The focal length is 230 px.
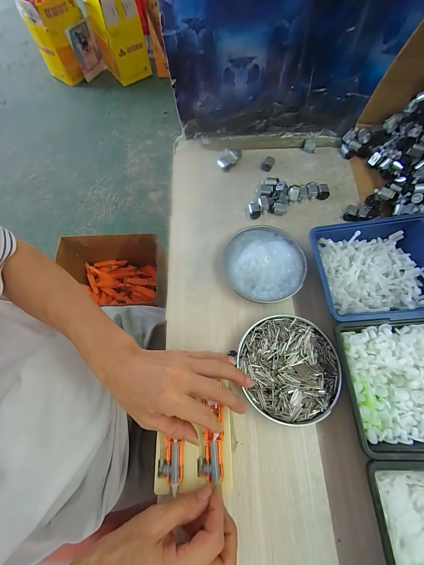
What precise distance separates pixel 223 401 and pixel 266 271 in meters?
0.200

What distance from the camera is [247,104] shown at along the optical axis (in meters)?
0.452

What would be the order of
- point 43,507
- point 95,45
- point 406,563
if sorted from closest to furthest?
point 406,563 → point 43,507 → point 95,45

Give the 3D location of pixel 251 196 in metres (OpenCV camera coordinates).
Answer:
(0.076, -0.165, 0.442)

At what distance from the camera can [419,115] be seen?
383 millimetres

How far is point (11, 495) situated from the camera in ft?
0.756

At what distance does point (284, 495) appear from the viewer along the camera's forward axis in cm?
27.4

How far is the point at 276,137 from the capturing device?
0.497 metres

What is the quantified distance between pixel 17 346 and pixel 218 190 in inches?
15.34

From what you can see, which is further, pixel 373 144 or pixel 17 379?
pixel 373 144

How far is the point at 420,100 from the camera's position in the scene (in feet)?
1.250

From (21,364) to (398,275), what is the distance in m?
0.515

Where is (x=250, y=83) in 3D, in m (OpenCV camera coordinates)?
(0.069, -0.360, 0.418)

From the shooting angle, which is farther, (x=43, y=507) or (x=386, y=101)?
(x=386, y=101)

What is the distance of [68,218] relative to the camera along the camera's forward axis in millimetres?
1254

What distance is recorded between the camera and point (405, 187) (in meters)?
0.397

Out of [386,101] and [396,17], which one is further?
[386,101]

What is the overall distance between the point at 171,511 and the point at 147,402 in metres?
0.109

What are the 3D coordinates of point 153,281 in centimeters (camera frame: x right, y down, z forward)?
(-22.5, -0.4, 88.5)

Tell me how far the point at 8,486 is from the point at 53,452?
4.7 centimetres

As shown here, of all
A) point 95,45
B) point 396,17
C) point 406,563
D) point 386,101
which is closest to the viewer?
point 406,563

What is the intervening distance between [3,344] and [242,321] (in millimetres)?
295

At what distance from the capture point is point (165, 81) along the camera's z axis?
153.4 cm
